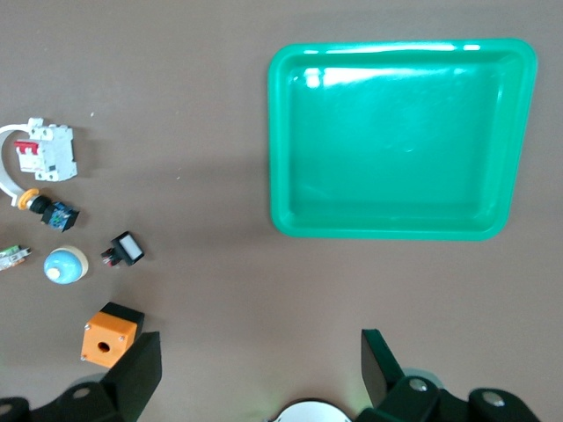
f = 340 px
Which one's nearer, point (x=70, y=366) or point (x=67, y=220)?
Point (x=67, y=220), I think.
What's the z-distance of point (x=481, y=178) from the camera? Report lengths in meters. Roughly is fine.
0.48 metres from the camera.
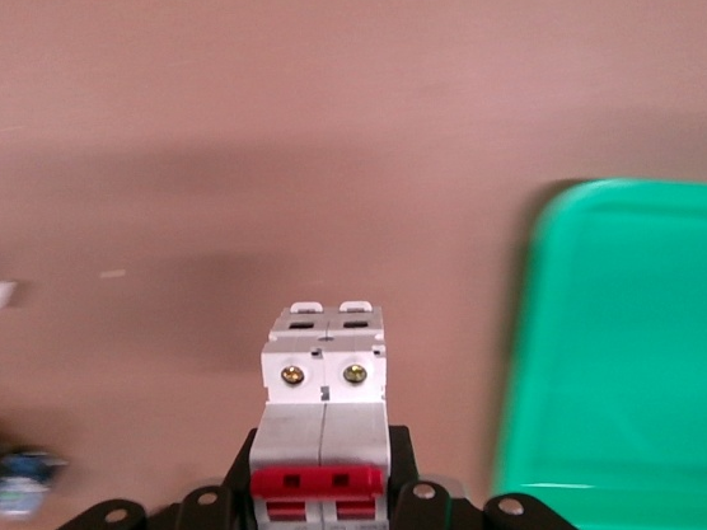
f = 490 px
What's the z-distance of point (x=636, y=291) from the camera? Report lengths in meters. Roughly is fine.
0.33 metres from the camera.
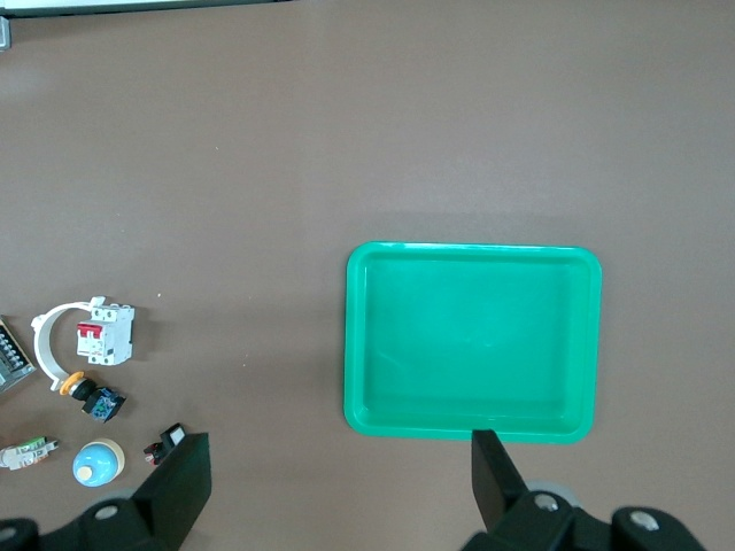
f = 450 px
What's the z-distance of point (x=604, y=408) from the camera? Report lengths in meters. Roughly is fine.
0.60 metres from the camera.
